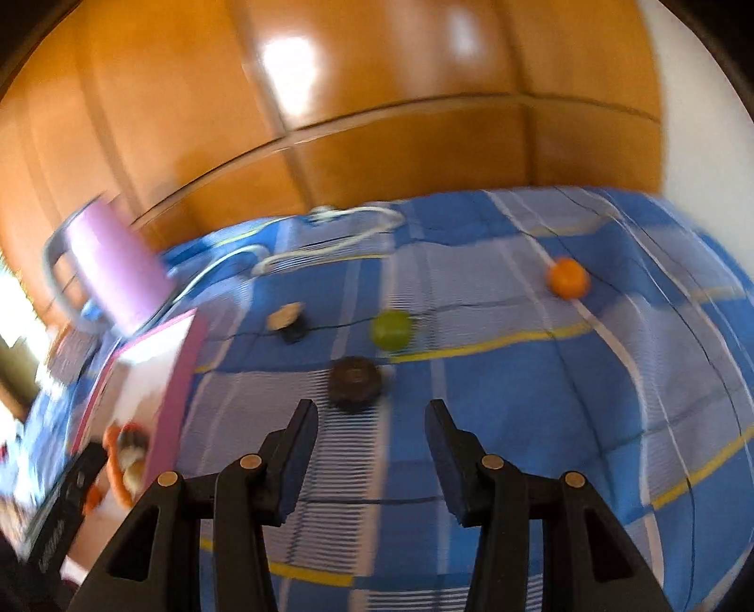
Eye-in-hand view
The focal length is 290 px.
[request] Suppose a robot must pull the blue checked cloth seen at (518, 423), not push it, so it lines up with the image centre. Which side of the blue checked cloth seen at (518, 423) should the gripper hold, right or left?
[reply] left
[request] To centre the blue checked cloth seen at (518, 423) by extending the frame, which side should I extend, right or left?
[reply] right
